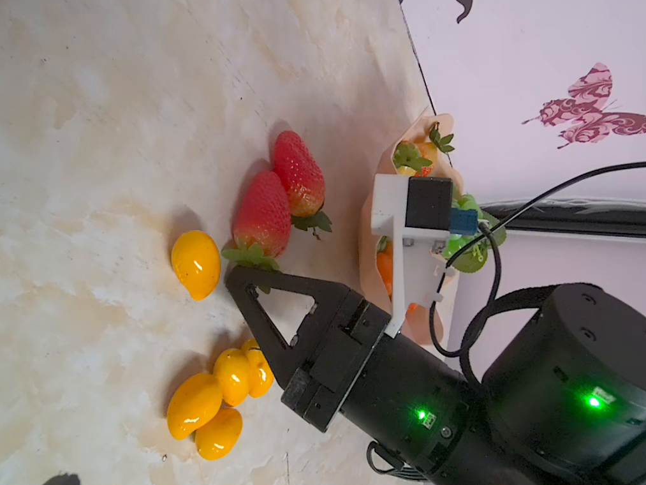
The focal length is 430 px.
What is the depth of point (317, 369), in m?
0.21
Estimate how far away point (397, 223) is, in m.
0.25
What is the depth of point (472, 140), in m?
0.76
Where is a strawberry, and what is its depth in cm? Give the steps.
Position in the image: (294, 161)
Endpoints: (284, 131), (316, 228)
Size in pixels = sqrt((316 - 284)^2 + (228 - 131)^2) = 102 px
Physical size: about 7.2 cm
Distance from the camera = focal length * physical size / size in pixels = 430 * 7.2 / 102 = 30.4 cm
